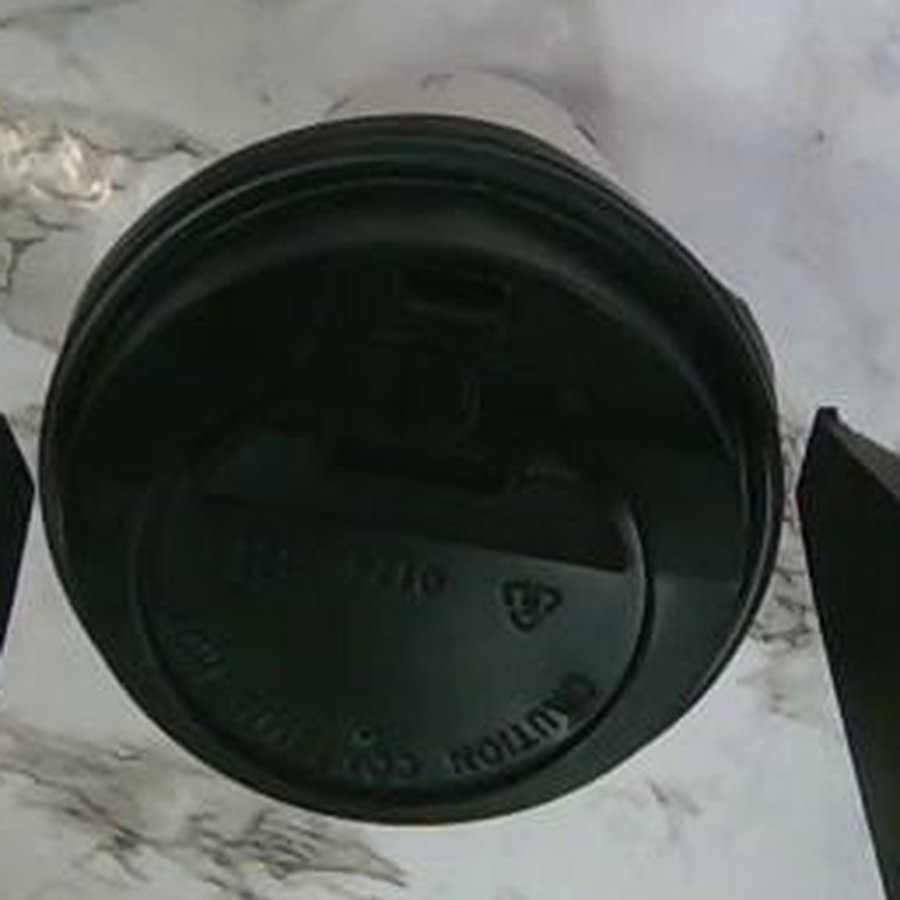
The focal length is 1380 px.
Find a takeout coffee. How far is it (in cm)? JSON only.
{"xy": [414, 499], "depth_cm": 15.6}
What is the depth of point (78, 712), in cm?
31.3
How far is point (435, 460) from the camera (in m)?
0.153
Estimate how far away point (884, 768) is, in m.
0.122
